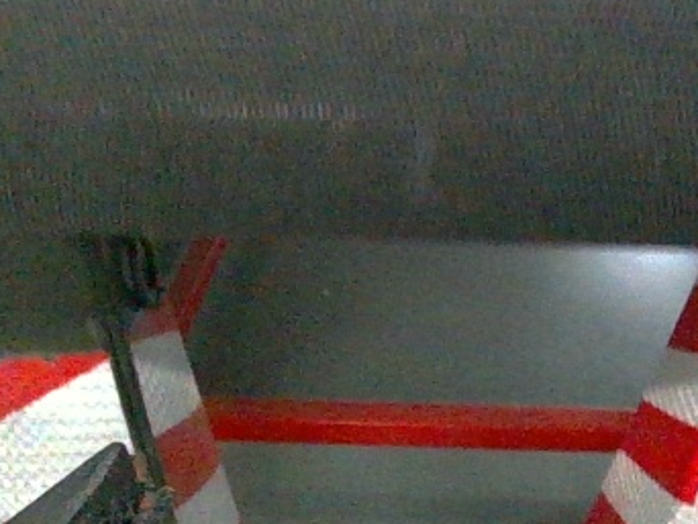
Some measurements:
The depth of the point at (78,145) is 15.6 centimetres.
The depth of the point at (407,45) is 14.5 centimetres.
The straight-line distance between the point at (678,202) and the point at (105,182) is 10.8 centimetres.
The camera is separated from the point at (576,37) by 14.2 centimetres.
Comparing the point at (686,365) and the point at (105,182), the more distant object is the point at (686,365).
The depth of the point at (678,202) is 15.2 centimetres.
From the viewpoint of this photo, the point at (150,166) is 15.9 centimetres away.
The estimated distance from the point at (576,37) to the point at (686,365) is 58.3 centimetres.
